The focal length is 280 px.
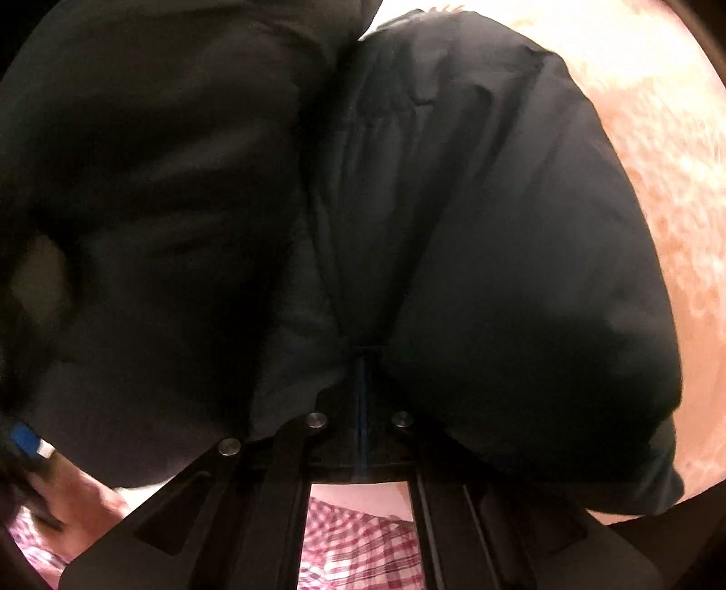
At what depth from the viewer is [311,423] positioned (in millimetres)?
76

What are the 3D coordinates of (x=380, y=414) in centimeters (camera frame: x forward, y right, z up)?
(8.5, 0.6, -3.7)

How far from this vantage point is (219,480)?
0.171ft

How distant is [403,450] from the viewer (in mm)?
71

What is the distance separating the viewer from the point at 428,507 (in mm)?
48

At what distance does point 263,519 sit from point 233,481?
0.016 meters

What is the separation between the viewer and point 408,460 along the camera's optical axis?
2.64 inches

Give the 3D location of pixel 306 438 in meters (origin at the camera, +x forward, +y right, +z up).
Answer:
(0.070, -0.015, -0.038)

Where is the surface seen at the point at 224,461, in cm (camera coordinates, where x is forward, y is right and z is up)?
(5.9, -3.7, -4.3)

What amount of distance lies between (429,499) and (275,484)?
3.5 centimetres

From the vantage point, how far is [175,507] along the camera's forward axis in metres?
0.041

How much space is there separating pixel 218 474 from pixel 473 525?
61 mm

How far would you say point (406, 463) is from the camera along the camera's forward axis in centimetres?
6.6

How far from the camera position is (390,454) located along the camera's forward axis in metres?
0.069

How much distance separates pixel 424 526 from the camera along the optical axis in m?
0.045
